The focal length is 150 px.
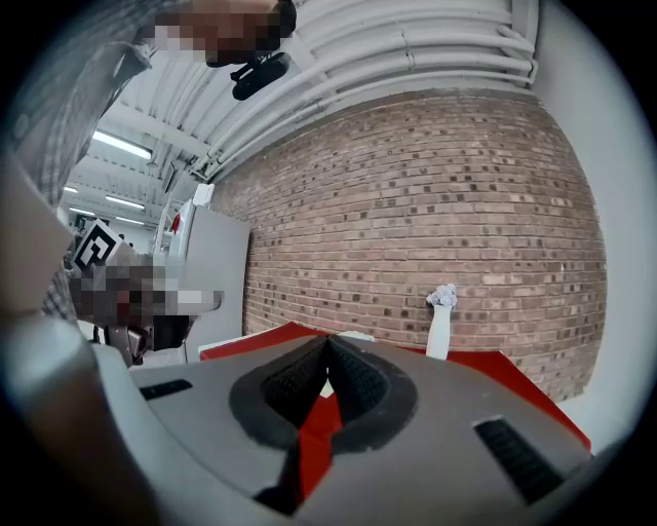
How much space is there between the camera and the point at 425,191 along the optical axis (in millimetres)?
699

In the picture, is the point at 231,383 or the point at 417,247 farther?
the point at 417,247

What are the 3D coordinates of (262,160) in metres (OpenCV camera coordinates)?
(-0.732, -1.116, 1.472)

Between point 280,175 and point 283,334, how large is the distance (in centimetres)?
128.3

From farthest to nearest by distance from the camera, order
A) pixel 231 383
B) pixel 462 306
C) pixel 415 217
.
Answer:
pixel 415 217 → pixel 462 306 → pixel 231 383

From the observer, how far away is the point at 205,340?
900 millimetres

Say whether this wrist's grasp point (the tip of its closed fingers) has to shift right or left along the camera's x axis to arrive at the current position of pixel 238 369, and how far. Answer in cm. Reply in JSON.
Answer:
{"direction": "left", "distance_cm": 3.1}

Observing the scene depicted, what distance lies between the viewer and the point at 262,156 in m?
1.495

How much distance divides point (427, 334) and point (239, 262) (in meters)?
1.373

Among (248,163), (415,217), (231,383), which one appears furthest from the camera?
(248,163)

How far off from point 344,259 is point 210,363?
844 millimetres

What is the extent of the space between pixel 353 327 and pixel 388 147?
111.0cm

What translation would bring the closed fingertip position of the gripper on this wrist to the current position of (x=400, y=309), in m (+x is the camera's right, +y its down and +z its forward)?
(0.365, 0.187, 0.598)

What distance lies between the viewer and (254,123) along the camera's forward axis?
1212 mm

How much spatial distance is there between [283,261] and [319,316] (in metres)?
0.475

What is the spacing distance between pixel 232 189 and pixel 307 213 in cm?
142.7

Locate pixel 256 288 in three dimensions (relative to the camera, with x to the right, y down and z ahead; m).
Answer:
(-0.609, 0.229, 1.231)

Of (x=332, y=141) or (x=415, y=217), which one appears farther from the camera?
(x=332, y=141)

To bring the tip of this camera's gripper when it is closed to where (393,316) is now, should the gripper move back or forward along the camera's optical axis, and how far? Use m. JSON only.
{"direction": "forward", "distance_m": 0.610}

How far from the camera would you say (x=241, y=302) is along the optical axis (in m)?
1.197

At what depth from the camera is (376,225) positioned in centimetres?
81.4

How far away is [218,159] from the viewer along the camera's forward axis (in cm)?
157.0

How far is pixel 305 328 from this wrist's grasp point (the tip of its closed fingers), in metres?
0.899

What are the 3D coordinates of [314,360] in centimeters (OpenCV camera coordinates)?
(-0.9, 6.4, 9.0)

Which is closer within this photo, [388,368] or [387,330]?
[388,368]

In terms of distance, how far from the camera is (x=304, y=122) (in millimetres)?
1219

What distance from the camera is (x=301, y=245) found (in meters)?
1.046
